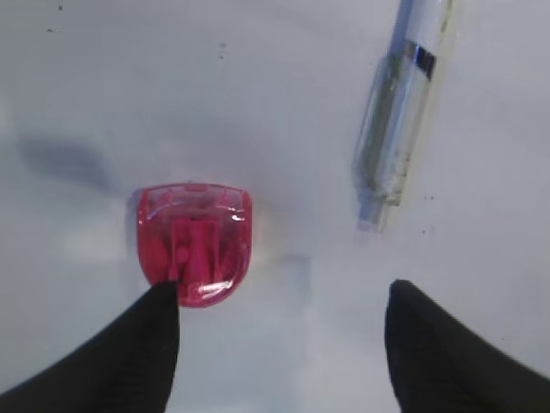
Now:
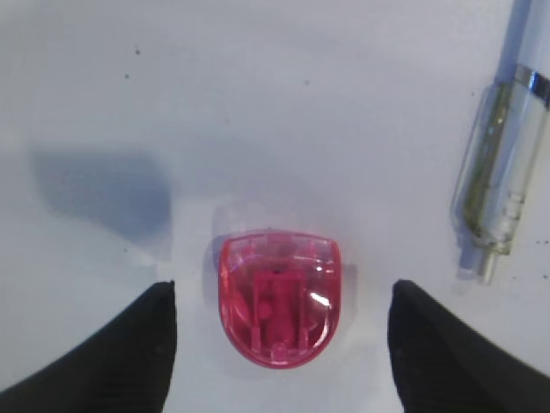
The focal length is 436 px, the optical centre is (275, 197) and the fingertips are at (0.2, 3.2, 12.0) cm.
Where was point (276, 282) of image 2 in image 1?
[193, 228]
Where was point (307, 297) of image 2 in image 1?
[221, 241]
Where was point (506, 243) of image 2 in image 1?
[396, 195]
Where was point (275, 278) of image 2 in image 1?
[191, 224]
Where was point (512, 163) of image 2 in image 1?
[400, 126]
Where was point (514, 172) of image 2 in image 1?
[402, 134]
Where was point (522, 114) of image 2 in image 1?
[409, 82]
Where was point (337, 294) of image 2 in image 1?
[249, 239]
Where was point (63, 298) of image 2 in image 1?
out of view
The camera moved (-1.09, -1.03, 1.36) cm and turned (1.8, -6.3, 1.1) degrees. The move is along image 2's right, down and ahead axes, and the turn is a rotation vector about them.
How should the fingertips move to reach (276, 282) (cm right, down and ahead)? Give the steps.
Match in image 1: (193, 228)
Lens distortion: small
Corrected for the turn = (193, 228) rotated by (-1.8, 6.3, -1.1) degrees = (242, 242)
Shift in y = 242 - 282 = -40 px
Pixels from centre = 242 - 197 = 45 px
Depth = (focal length * move down - pixels from centre * move ahead) / shift = (436 * (-1.03) - 45 * 1.36) / (-40) = (-449.08 - 61.2) / (-40) = -510.28 / (-40) = 12.8 cm
Right of the camera = (x - centre x) * depth / focal length = (276 - 275) * 12.8 / 436 = 0.0 cm
Down from the camera = (y - centre y) * depth / focal length = (282 - 197) * 12.8 / 436 = 2.5 cm
Offset = (right, down, depth) - fingertips = (0.0, 2.5, 12.8) - (0.2, 3.2, 12.0) = (-0.2, -0.7, 0.8) cm
Between the fingers? maybe
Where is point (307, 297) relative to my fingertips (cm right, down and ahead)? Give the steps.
Match in image 1: (221, 241)
Lens distortion: small
Corrected for the turn = (221, 241) rotated by (-1.8, 6.3, -1.1) degrees = (270, 255)
Shift in y = 255 - 297 = -42 px
Pixels from centre = 255 - 197 = 58 px
Depth = (focal length * move down - pixels from centre * move ahead) / shift = (436 * (-1.03) - 58 * 1.36) / (-42) = (-449.08 - 78.88) / (-42) = -527.96 / (-42) = 12.6 cm
Right of the camera = (x - centre x) * depth / focal length = (307 - 275) * 12.6 / 436 = 0.9 cm
Down from the camera = (y - centre y) * depth / focal length = (297 - 197) * 12.6 / 436 = 2.9 cm
Offset = (right, down, depth) - fingertips = (0.9, 2.9, 12.6) - (0.2, 3.2, 12.0) = (0.7, -0.3, 0.6) cm
Between the fingers? maybe
